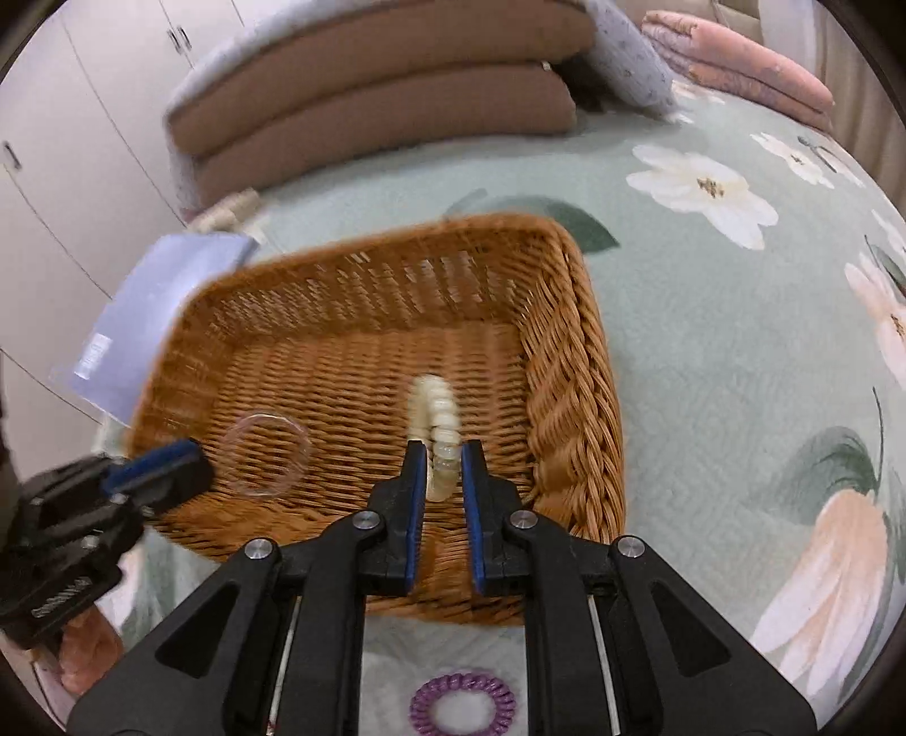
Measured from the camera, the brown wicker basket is twenty-four centimetres away.
